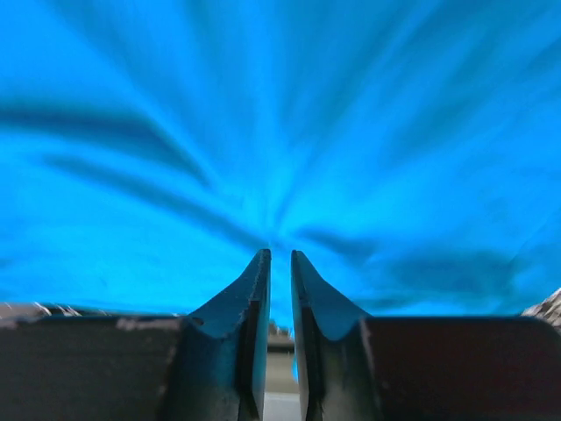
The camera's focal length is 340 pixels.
[request] Check whether the blue cloth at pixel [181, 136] sits less than 2 in away from the jaw tips.
[reply] no
